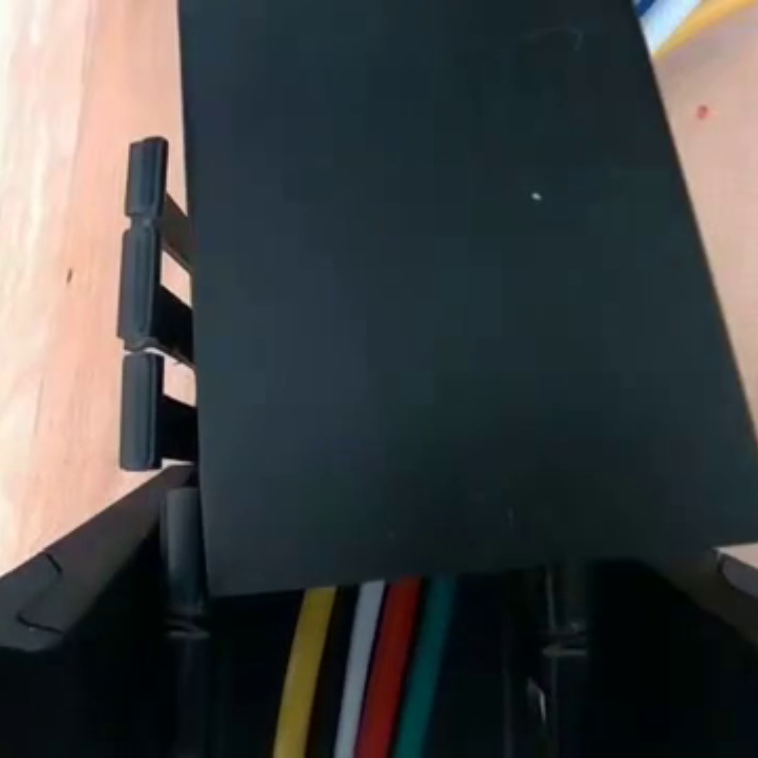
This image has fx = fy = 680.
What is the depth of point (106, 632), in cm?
6.5
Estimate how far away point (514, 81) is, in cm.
7.6
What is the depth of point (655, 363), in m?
0.068
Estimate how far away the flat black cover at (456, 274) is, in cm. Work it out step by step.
Actual span ≈ 5.4 cm
Edges: (195, 299), (704, 251)
Span in pixels = √((704 − 195)² + (299 − 251)²) = 511 px
Depth = focal length × actual span / span in pixels = 680 × 5.4 / 511 = 7.2 cm
